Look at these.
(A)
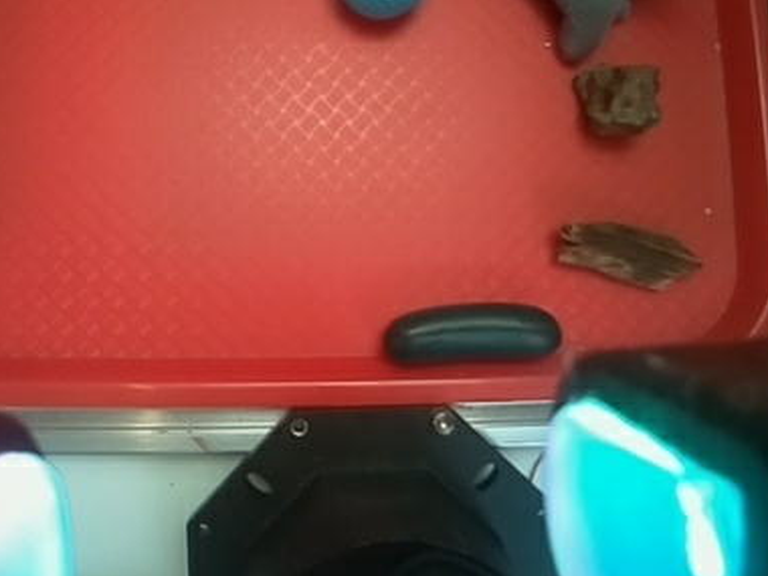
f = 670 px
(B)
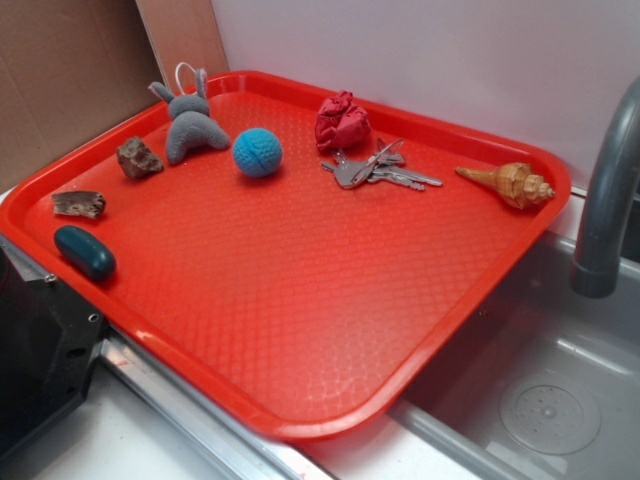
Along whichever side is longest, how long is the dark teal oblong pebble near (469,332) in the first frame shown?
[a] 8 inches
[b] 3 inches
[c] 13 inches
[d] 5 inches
[b] 3 inches

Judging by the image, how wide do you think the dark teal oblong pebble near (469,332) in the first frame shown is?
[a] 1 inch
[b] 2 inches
[a] 1 inch

